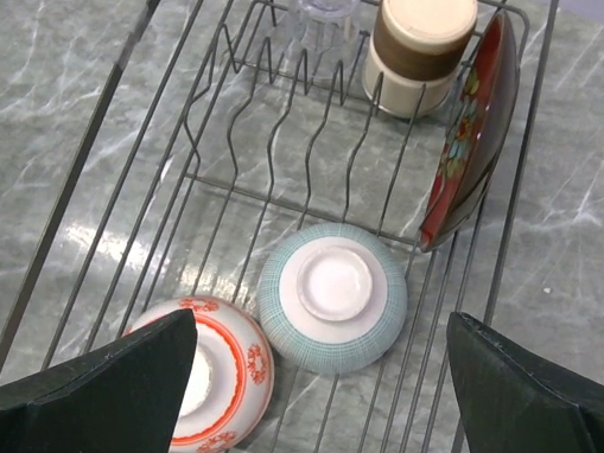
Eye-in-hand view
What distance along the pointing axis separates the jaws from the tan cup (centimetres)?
~24.1 cm
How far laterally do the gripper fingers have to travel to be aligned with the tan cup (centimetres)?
right 6.3 cm
